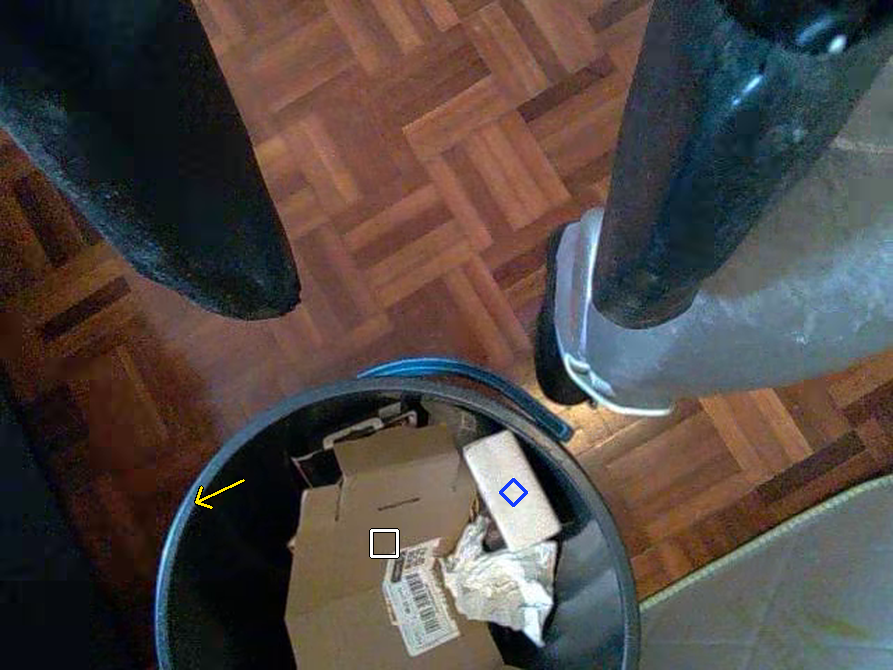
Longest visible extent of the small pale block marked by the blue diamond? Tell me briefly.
Probably 3.2 inches.

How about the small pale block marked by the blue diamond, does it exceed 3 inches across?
no

